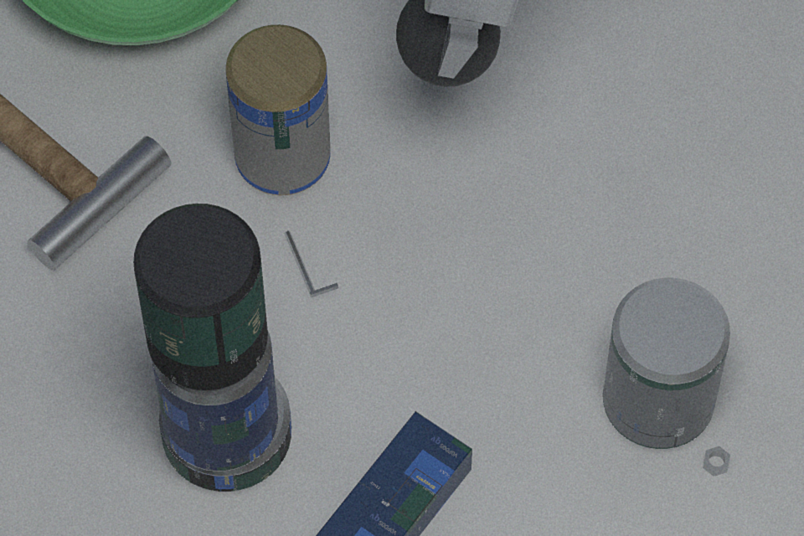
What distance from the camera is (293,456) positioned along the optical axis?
195.1 centimetres

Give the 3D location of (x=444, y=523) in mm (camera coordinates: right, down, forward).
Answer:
(27, 165, 1930)

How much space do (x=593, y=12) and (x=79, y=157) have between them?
0.375 meters

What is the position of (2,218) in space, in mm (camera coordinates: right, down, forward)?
(-271, -34, 2032)

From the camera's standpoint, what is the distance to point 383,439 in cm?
195.7

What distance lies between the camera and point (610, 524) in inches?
75.96

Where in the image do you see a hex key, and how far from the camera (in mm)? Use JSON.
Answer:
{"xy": [304, 270], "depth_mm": 2009}

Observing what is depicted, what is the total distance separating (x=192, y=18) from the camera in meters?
2.087

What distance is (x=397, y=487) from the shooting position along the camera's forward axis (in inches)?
74.91

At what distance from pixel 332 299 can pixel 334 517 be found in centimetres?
17.6

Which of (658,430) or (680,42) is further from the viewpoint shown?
(680,42)

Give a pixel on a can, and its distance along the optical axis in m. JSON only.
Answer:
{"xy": [279, 109], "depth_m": 1.934}

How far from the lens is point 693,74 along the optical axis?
208.4 cm

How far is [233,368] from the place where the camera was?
5.875ft

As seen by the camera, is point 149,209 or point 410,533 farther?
point 149,209

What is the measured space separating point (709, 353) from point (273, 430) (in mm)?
282

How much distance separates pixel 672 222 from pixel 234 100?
31.4 centimetres

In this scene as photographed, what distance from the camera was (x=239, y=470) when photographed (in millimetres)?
1911
